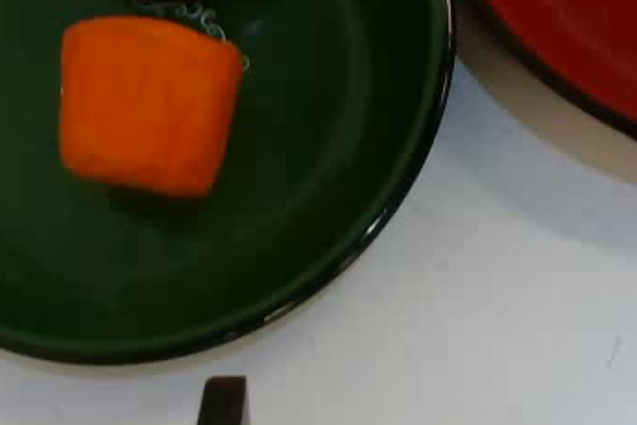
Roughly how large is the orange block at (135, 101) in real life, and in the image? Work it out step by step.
Actual span ≈ 5.4 cm
Endpoints: (63, 88), (230, 120)
Apparent span = √((230 - 63)² + (120 - 88)²) = 170 px
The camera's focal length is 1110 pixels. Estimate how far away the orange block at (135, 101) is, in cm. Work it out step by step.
Distance = focal length · actual span / apparent span = 1110 · 5.4 / 170 = 35.3 cm
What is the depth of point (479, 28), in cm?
39.9
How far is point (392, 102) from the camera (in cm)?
38.4
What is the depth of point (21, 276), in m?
0.394
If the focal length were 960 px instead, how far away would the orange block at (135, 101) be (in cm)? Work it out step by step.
Distance = focal length · actual span / apparent span = 960 · 5.4 / 170 = 30.5 cm
